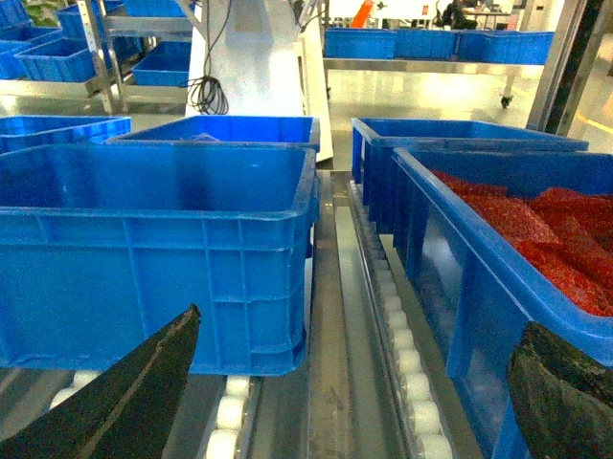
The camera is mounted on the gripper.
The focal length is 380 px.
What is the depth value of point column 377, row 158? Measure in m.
0.648 meters
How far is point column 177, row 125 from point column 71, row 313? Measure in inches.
26.2 inches
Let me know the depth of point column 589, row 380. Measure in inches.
3.0 inches
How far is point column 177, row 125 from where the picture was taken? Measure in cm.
90.4 centimeters
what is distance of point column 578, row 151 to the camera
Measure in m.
0.624 meters
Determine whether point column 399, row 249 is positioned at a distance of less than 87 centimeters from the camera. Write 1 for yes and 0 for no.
1
